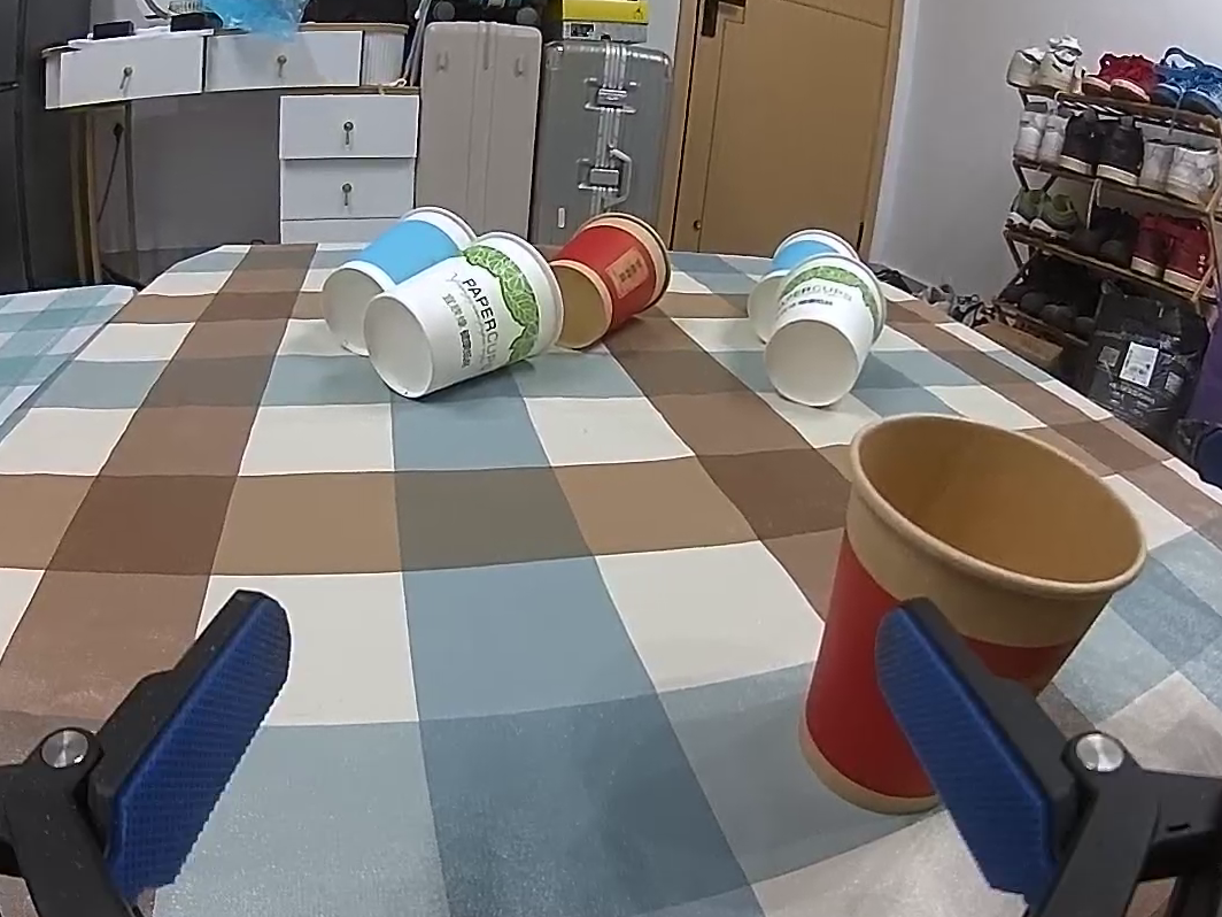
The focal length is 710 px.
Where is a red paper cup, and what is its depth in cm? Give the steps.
Position in the image: (615, 266)
Opposite edges: (574, 236), (629, 318)
Span in the image = sqrt((629 - 574)^2 + (318 - 236)^2) = 99 px
Actual span ≈ 6.3 cm
Distance = focal length * actual span / span in the image = 710 * 6.3 / 99 = 45.2 cm
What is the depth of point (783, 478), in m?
0.311
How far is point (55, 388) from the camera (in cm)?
31.6
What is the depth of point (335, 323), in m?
0.395
